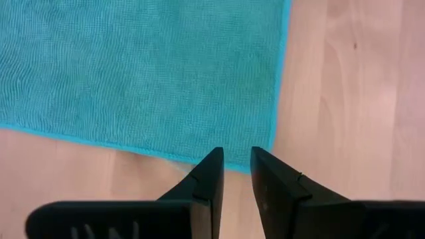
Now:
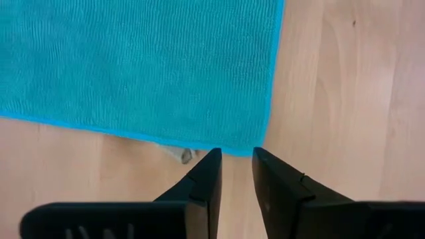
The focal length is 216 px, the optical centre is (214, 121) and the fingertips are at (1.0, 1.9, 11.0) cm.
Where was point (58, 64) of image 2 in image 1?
[77, 85]
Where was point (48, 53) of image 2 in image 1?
[69, 75]
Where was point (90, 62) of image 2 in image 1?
[107, 83]
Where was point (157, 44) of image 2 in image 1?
[169, 66]
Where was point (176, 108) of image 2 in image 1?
[185, 125]
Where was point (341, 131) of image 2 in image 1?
[346, 146]
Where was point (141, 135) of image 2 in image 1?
[152, 151]
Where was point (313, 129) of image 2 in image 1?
[319, 144]
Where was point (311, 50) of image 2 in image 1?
[314, 70]
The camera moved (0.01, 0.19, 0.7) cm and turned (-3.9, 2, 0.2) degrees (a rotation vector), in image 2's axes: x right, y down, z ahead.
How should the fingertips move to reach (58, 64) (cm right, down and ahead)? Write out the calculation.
Same point in image 1: (77, 85)
Lens distortion: small
Corrected for the turn = (77, 85) rotated by (3.9, -2, -0.2) degrees = (64, 69)
Disparity in x = 64 - 58 = 6 px, too small to triangulate
Estimated depth ~ 15.5 cm
Right of the camera ~ -11.4 cm
Down from the camera ~ -4.2 cm
Offset = (right, down, depth) - fingertips = (-11.4, -4.2, 15.5) - (1.0, 1.9, 11.0) = (-12.4, -6.1, 4.5) cm
Between the fingers? no
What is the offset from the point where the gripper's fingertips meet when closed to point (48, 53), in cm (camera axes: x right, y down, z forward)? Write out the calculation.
Same point in image 1: (69, 75)
Lens distortion: small
Corrected for the turn = (69, 75) rotated by (3.9, -2, -0.2) degrees = (55, 59)
Disparity in x = 55 - 48 = 7 px, too small to triangulate
Estimated depth ~ 15.4 cm
Right of the camera ~ -12.0 cm
Down from the camera ~ -5.0 cm
Offset = (right, down, depth) - fingertips = (-12.0, -5.0, 15.4) - (1.0, 1.9, 11.0) = (-13.0, -6.9, 4.4) cm
Between the fingers? no
